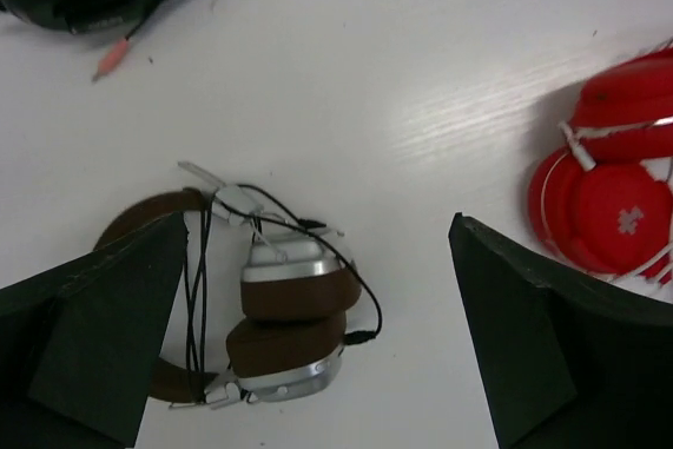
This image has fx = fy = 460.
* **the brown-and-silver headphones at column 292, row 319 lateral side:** left
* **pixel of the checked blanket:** checked blanket not visible
